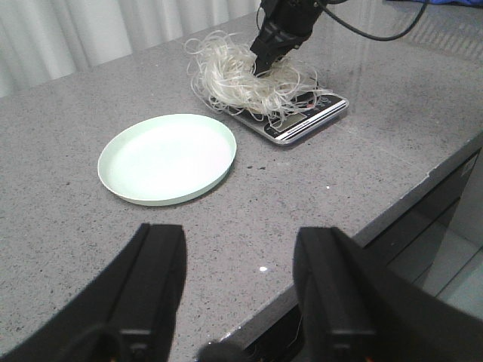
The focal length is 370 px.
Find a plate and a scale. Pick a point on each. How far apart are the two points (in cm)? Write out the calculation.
Plate: at (168, 158), depth: about 50.5 cm
Scale: at (330, 105), depth: about 55.0 cm
Difference in the image plane: about 24.5 cm
Depth difference = 55.0 - 50.5 = 4.5 cm
Total distance = sqrt(difference in the image plane^2 + depth difference^2) = sqrt(24.5^2 + 4.5^2) = 24.9 cm
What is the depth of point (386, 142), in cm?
50.6
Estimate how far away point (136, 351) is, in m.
0.073
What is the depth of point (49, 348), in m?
0.065
